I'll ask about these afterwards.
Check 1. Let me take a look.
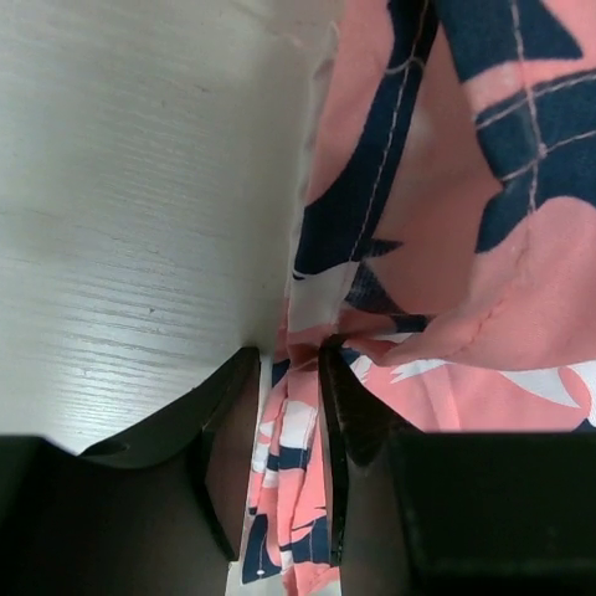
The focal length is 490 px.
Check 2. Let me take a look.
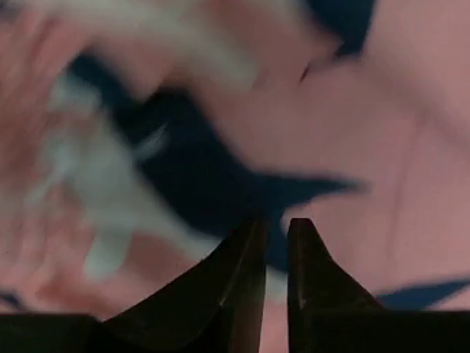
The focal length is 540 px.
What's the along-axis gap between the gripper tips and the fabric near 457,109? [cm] 3.5 centimeters
